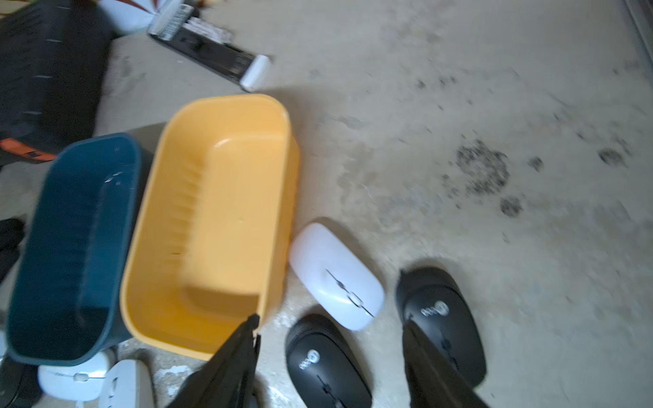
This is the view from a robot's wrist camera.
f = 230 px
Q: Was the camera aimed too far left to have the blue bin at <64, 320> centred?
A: no
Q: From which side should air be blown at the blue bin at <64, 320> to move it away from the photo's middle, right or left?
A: right
